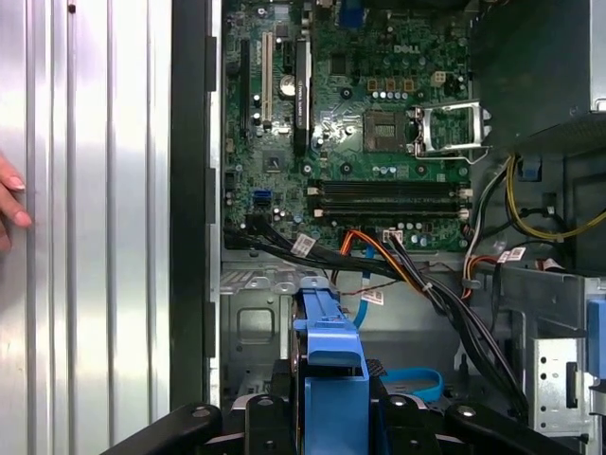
The front-to-back separation from point column 176, row 431 back to point column 450, row 68 is 0.28 m.
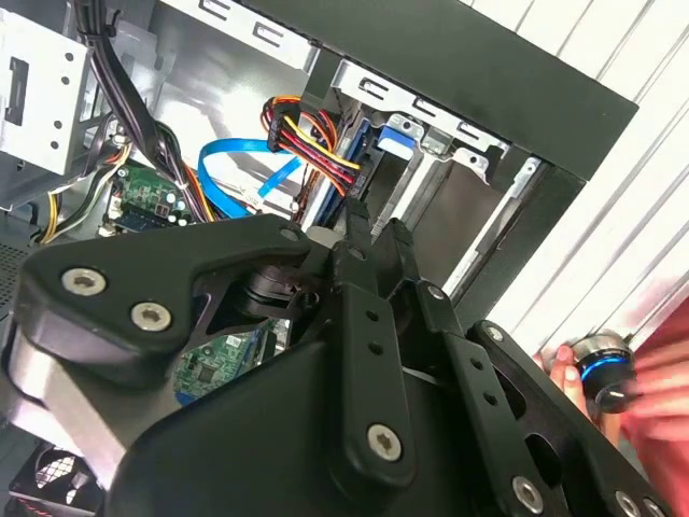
The front-to-back separation from point column 504, row 185 back to point column 636, row 156 is 0.17 m.
